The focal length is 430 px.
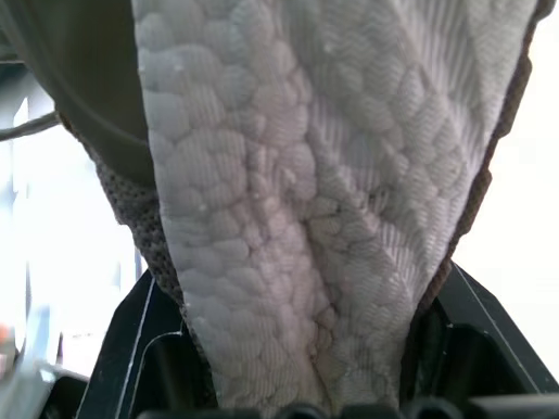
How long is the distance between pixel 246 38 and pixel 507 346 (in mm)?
61

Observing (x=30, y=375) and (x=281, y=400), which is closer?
(x=281, y=400)

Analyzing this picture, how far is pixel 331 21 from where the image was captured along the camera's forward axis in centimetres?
6.1

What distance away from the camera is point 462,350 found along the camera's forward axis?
69 mm

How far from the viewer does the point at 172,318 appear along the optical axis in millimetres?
67

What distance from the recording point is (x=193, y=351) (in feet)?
0.220

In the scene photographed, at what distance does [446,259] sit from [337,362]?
0.98 inches

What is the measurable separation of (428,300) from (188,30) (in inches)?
2.24

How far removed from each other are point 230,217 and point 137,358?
2.6 centimetres

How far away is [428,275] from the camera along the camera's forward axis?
67mm

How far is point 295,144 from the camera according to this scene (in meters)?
0.059

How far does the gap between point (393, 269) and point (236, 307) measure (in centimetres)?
2.4

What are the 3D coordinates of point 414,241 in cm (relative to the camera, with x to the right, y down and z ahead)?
(2.0, 0.5, 6.3)

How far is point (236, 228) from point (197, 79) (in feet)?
0.073

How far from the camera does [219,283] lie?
59 mm

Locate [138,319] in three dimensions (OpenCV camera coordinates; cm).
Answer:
(-2.4, 1.8, 6.8)

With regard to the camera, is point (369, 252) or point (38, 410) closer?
point (369, 252)

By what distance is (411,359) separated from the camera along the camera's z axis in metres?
0.074

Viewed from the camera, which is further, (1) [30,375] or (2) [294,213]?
(1) [30,375]

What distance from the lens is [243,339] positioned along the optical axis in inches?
2.47

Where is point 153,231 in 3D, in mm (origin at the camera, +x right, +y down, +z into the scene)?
(-20, 3, 66)
